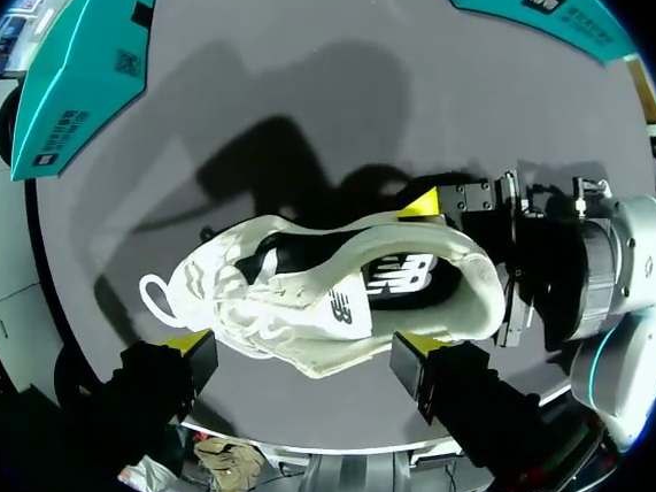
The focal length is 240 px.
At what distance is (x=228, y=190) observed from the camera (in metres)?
0.226

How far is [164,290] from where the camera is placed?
0.885 feet

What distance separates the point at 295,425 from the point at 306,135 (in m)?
0.403

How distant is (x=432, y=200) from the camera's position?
0.163 m

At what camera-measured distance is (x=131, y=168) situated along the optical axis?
0.234 m

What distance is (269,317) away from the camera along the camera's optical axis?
15.7cm

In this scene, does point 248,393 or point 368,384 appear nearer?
point 368,384

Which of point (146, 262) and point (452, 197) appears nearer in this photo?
point (452, 197)

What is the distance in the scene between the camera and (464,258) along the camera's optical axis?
0.120 m

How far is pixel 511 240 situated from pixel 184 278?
276mm

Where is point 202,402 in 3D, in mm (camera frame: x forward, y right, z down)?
(330, -223, 286)

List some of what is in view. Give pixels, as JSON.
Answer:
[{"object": "sneaker", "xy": [334, 287]}]

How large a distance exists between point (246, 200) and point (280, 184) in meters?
0.039

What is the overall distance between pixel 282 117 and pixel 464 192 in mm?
170

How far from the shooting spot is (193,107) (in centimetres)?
20.7

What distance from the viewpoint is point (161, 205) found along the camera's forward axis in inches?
9.46

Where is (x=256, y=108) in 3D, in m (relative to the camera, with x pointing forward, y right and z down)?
(0.202, -0.067, -0.134)

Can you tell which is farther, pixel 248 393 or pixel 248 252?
pixel 248 393
